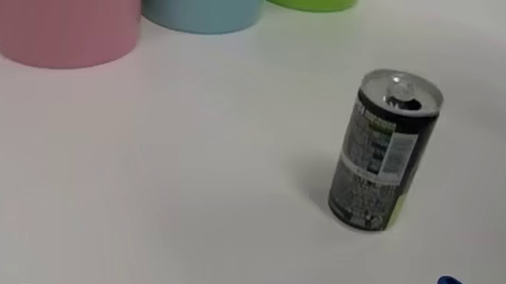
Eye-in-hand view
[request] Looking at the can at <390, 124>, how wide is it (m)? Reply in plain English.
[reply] The can at <390, 124> measures 0.049 m across.
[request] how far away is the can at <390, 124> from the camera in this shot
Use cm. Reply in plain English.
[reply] From the viewpoint of this photo, the can at <390, 124> is 32.2 cm away.
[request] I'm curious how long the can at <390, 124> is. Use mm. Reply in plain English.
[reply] Based on the photo, the length of the can at <390, 124> is estimated at 111 mm.
